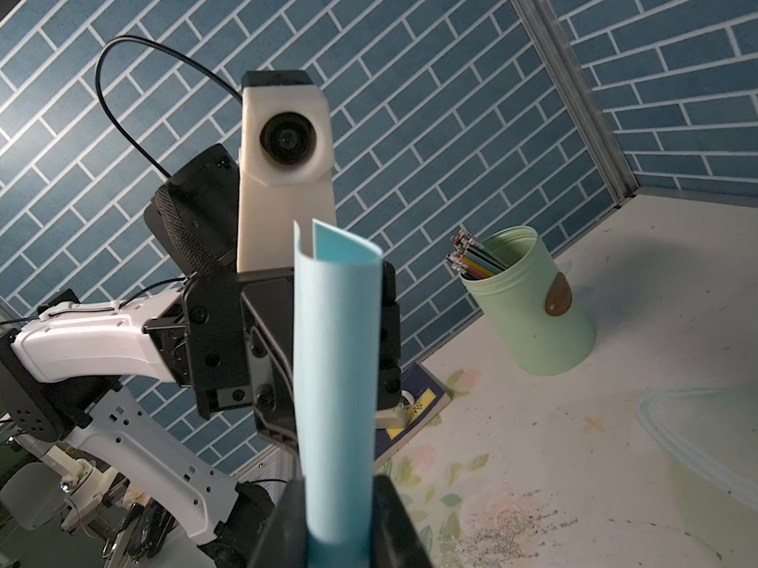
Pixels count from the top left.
the pale green cup side-to-side offset from the fingertips (inches) = right by 9
fingertip plane to the pale green cup (inches) = 14
tool-frame up/down offset to the pale blue paper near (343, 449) (inches) = up by 1
